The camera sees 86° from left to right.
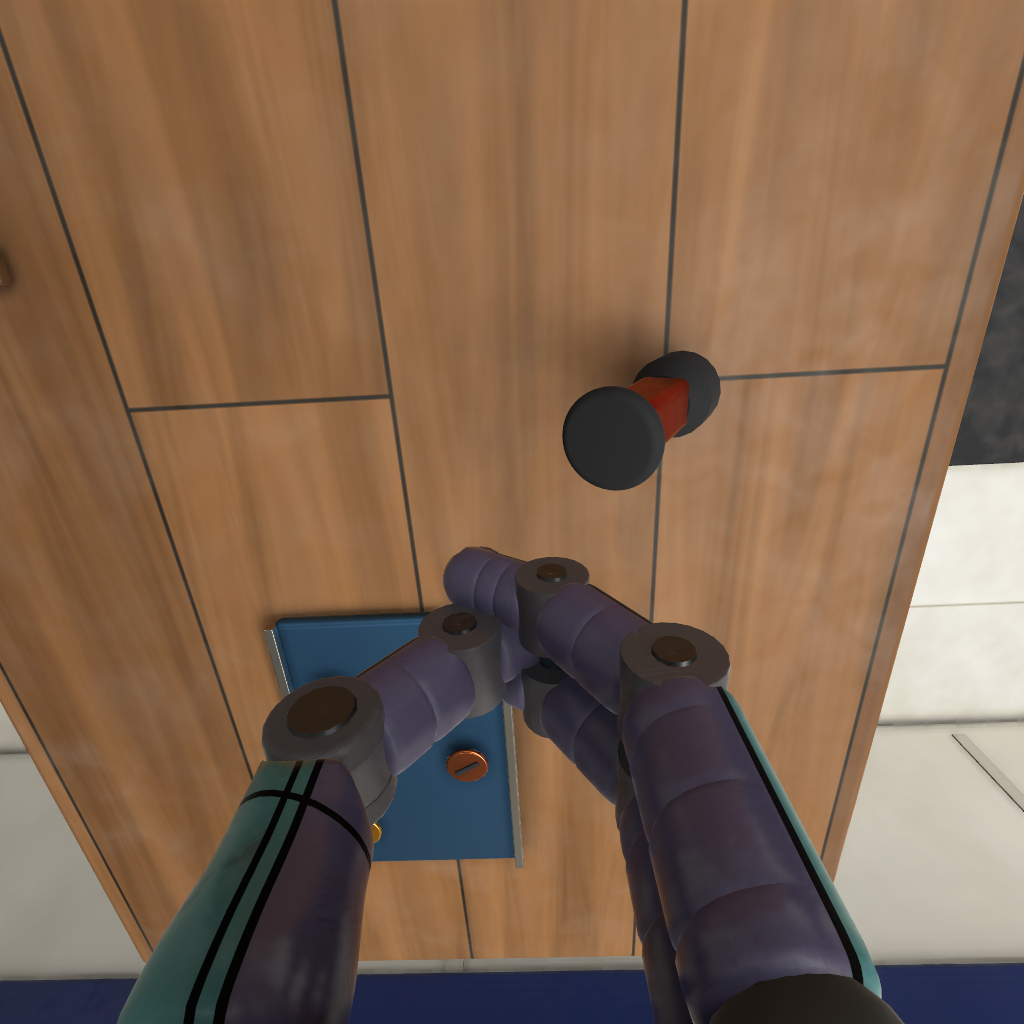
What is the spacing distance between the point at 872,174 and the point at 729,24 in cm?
8.8

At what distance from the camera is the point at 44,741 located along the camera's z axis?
380 millimetres

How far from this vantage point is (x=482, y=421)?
0.938 feet

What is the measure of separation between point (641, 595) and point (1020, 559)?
54.05 inches

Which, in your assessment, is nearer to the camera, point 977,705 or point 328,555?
point 328,555

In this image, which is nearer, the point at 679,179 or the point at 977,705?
the point at 679,179

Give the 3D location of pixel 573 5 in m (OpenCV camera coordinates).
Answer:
(0.025, -0.203, 0.218)

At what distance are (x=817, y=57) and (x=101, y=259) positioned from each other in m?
0.328

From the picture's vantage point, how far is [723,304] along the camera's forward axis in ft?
0.859

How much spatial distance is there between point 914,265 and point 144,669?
48.9cm

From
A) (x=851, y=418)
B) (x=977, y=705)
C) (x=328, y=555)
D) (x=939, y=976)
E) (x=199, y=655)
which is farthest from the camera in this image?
(x=977, y=705)

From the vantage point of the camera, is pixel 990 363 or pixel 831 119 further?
pixel 990 363

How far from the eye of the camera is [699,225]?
248 millimetres

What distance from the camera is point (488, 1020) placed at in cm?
86.2

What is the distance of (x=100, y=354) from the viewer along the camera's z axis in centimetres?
27.5

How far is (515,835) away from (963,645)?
1.415m

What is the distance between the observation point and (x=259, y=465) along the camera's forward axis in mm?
297

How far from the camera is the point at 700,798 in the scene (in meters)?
0.043

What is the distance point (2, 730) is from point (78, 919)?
0.675 m

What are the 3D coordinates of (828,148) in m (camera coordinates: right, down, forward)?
(0.137, -0.158, 0.236)

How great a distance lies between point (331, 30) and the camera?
222 millimetres

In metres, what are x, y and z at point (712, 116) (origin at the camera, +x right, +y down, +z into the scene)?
(0.085, -0.169, 0.232)

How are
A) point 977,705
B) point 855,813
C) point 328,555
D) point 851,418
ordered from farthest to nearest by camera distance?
point 977,705
point 855,813
point 328,555
point 851,418
